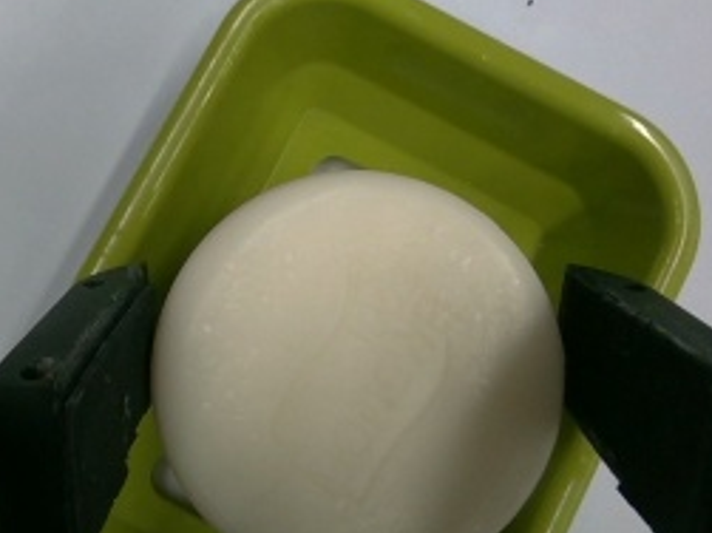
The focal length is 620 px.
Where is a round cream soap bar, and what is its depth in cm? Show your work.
Position in the image: (361, 355)
Edges: (154, 379), (560, 379)
Span in pixels = 560 - 154 = 406 px
True span ≈ 5.3 cm
Depth = focal length × true span / span in pixels = 620 × 5.3 / 406 = 8.1 cm
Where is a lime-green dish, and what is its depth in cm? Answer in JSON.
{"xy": [344, 75], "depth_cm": 13.0}
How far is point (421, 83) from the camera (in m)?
0.12
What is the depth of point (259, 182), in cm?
13.5
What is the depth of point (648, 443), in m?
0.07
